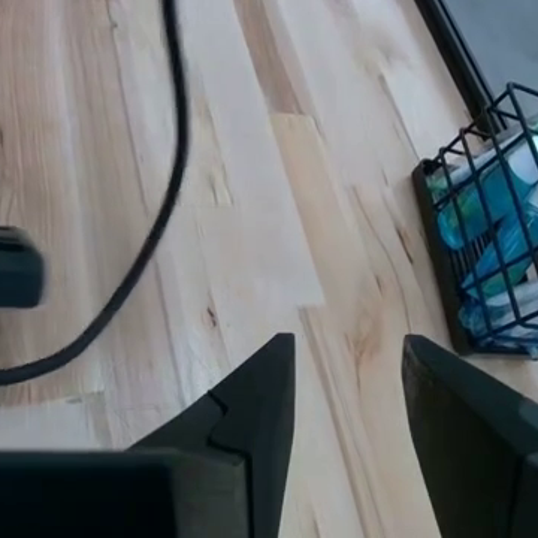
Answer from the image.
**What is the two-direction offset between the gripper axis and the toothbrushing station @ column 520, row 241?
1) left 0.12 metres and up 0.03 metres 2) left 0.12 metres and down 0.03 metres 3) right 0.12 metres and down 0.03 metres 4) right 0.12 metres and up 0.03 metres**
3

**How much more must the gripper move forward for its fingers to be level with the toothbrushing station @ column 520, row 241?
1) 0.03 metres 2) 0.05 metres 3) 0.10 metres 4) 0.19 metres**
4

